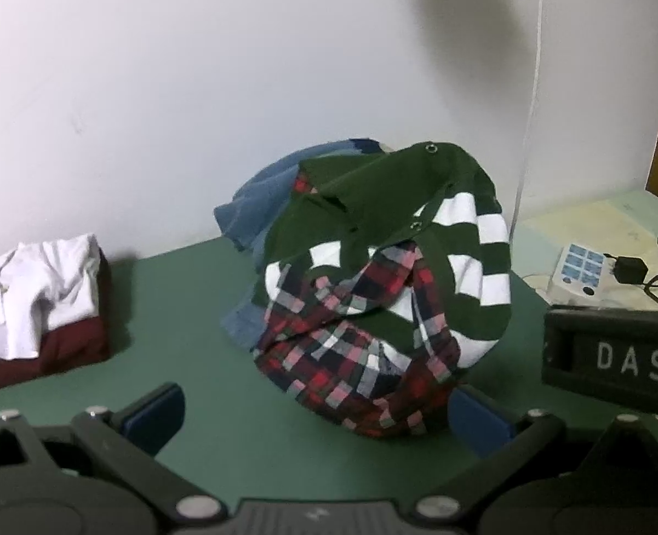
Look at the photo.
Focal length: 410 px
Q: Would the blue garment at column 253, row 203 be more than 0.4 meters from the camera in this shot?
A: yes
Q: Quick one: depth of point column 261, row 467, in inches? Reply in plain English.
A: Point column 261, row 467 appears at a camera distance of 12.3 inches.
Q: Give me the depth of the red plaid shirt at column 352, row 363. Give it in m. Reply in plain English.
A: In this image, the depth of the red plaid shirt at column 352, row 363 is roughly 0.360 meters.
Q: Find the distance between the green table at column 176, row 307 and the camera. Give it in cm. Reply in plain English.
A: Relative to the camera, the green table at column 176, row 307 sits at a depth of 49.1 centimeters.
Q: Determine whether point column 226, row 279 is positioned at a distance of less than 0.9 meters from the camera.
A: yes
